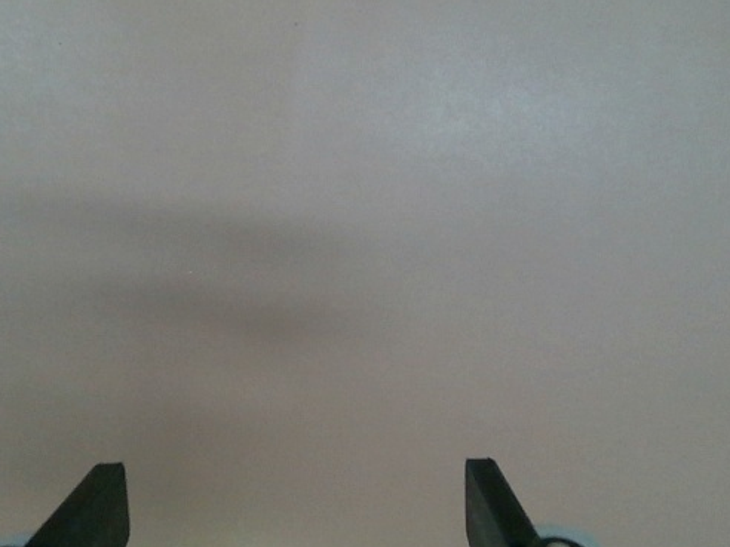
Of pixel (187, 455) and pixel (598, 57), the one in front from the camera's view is pixel (598, 57).
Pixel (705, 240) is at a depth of fifty-nine centimetres.
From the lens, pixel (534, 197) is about fifty-eight centimetres away.
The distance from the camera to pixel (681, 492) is sixty-four centimetres.
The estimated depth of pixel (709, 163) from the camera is fifty-eight centimetres.
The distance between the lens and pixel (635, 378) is sixty-two centimetres.
